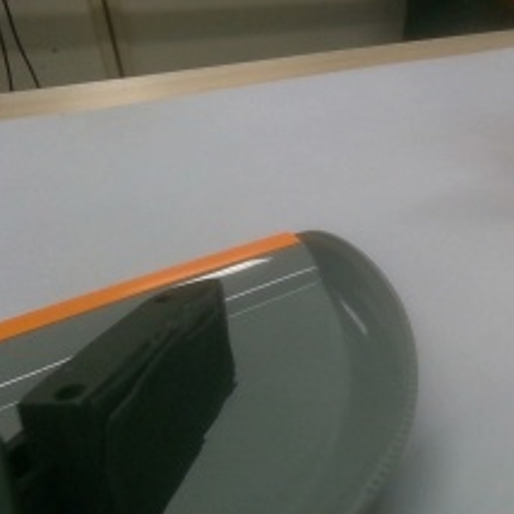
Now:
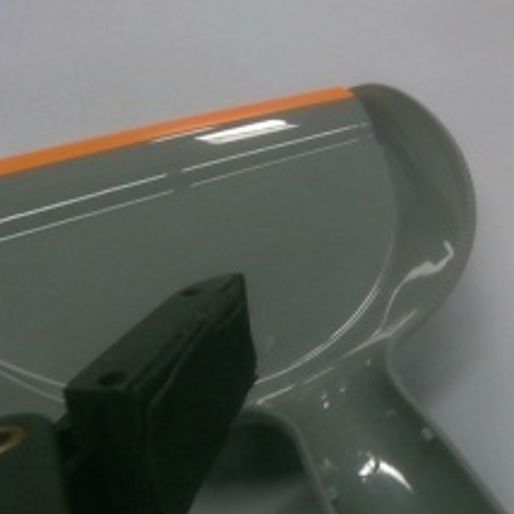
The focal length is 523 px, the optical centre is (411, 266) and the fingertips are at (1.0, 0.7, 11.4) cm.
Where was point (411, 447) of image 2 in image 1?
out of view
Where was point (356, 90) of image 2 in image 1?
[301, 235]
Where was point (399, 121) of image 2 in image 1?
[345, 264]
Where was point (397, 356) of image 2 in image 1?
out of view
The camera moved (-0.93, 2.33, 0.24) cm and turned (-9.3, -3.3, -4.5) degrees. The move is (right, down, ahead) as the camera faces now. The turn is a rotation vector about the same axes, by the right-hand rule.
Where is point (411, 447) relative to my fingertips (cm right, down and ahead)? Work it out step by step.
Same point in image 1: out of view, so can't triangulate
Depth by eye ≈ 12.5 cm
Right of the camera = (x - centre x) * depth / focal length = (411 - 411) * 12.5 / 523 = 0.0 cm
Down from the camera = (y - centre y) * depth / focal length = (447 - 266) * 12.5 / 523 = 4.3 cm
Offset = (right, down, depth) - fingertips = (0.0, 4.3, 12.5) - (1.0, 0.7, 11.4) = (-1.0, 3.6, 1.1) cm
Between the fingers? no
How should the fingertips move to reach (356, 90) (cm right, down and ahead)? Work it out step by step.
Same point in image 1: (301, 235)
Lens distortion: small
Without the rotation = (301, 235) rotated by (9.3, 3.3, 4.5) degrees = (336, 141)
Parallax in y = 141 - 90 = 51 px
Pixels from centre = 141 - 266 = -125 px
Depth = (focal length * move down - pixels from centre * move ahead) / parallax = (523 * 2.33 - (-125) * 0.24) / 51 = (1218.59 - (-30)) / 51 = 1248.59 / 51 = 24.5 cm
Right of the camera = (x - centre x) * depth / focal length = (356 - 411) * 24.5 / 523 = -2.6 cm
Down from the camera = (y - centre y) * depth / focal length = (90 - 266) * 24.5 / 523 = -8.2 cm
Offset = (right, down, depth) - fingertips = (-2.6, -8.2, 24.5) - (1.0, 0.7, 11.4) = (-3.6, -8.9, 13.1) cm
Between the fingers? no
